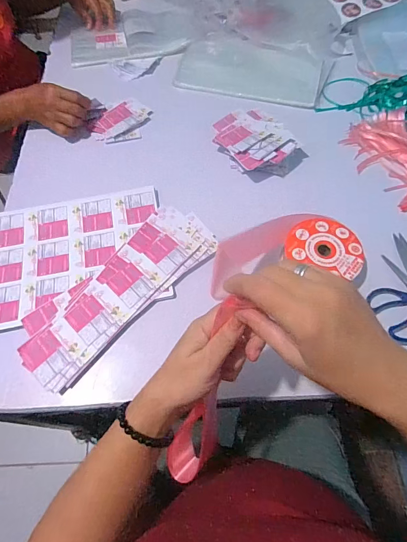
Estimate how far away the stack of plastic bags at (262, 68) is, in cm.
75.3
